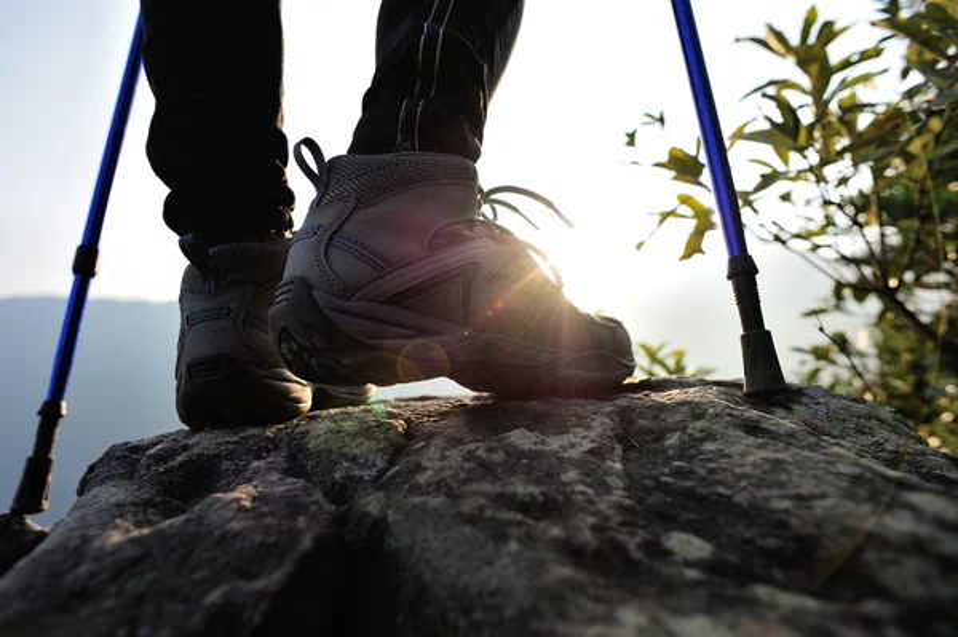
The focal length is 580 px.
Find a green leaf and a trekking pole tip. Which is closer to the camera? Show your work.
Green leaf: pixel (778, 87), depth ~ 55.4 cm
Trekking pole tip: pixel (760, 364), depth ~ 41.6 cm
Comparison: 41.6 < 55.4
Closer: trekking pole tip
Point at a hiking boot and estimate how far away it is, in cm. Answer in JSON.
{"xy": [430, 289], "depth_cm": 39.2}
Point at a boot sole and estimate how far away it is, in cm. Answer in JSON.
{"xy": [423, 348], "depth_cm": 38.2}
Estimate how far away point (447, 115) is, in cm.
43.7
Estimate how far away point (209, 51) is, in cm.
44.4
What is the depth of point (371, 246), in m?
0.39
